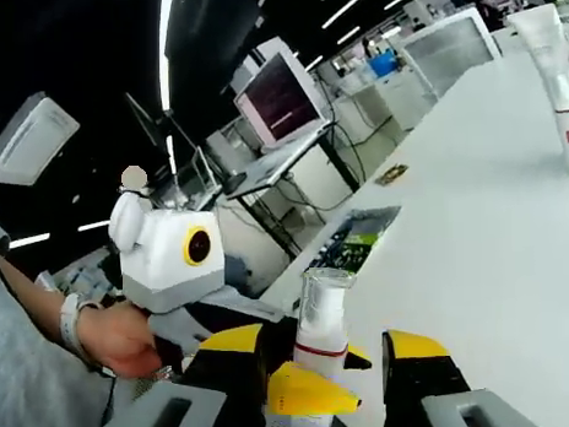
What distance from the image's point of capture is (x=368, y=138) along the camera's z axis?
11.439 feet

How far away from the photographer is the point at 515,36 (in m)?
1.007

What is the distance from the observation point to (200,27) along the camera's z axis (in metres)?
0.565

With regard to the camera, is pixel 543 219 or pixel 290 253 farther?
pixel 290 253

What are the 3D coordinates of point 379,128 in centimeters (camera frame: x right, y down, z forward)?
(136.5, -126.3, 347.8)

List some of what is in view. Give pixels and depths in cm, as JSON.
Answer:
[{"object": "packet", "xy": [352, 238], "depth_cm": 38.2}]

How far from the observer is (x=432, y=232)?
10.69 inches

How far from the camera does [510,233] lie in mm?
181

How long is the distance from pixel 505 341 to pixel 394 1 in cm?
606.7

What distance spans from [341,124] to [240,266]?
277.4 cm

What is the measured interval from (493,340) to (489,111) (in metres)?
0.483

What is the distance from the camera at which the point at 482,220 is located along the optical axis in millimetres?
223

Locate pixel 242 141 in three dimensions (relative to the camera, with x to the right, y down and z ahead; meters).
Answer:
(-0.975, -1.588, 5.611)

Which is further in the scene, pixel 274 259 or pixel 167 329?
pixel 274 259

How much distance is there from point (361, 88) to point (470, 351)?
323.7cm

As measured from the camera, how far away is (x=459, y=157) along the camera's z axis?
0.346m

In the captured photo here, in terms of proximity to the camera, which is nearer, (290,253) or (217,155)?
(290,253)

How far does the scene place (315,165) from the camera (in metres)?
1.995
